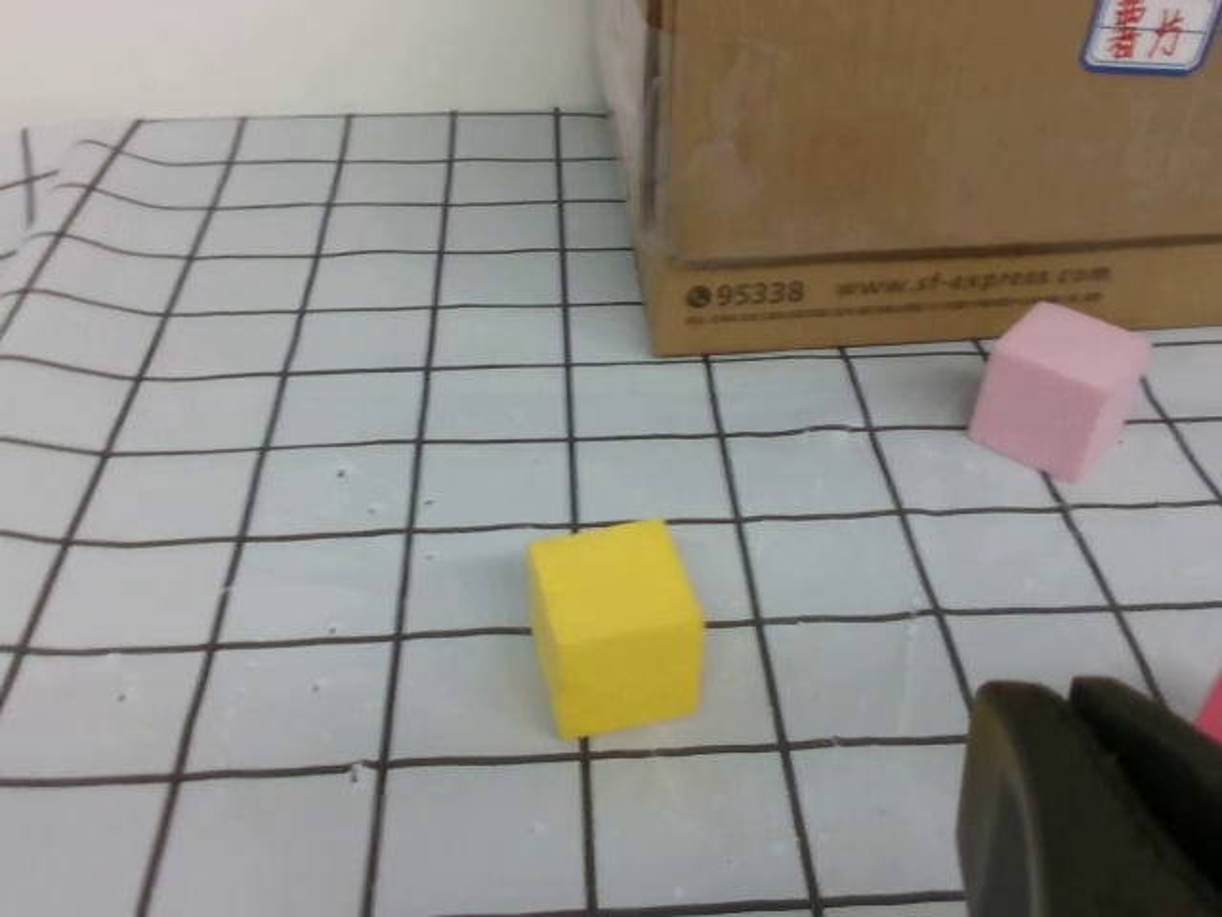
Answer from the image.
- How wide must the gripper open to fit around the pink cube at (x=1058, y=388)? Use metres. A rough figure will do.
- 0.05 meters
- which is nearer, the yellow cube at (x=613, y=625) or the pink cube at (x=1058, y=388)
- The yellow cube
- If I drew a straight line from the yellow cube at (x=613, y=625) to the pink cube at (x=1058, y=388), how long would it be? Use metres. A rough figure will do.
- 0.16 meters
